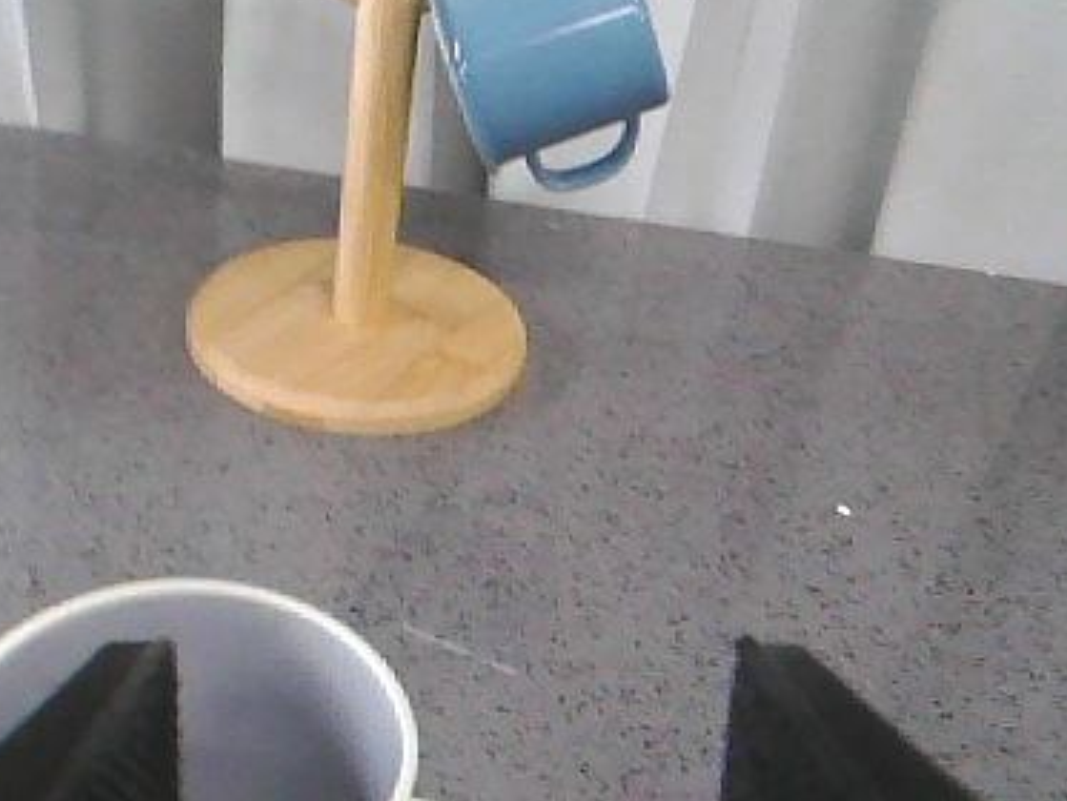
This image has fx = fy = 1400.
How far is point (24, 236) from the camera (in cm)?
57.7
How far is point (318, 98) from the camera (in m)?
0.670
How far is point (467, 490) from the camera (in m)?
0.472
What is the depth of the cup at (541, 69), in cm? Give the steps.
Actual size ≈ 6.7 cm
Edges: (457, 95), (654, 36)
Apparent size = √((654 - 457)² + (95 - 36)²) = 206 px
Distance = focal length · actual size / apparent size = 1400 · 6.7 / 206 = 45.5 cm
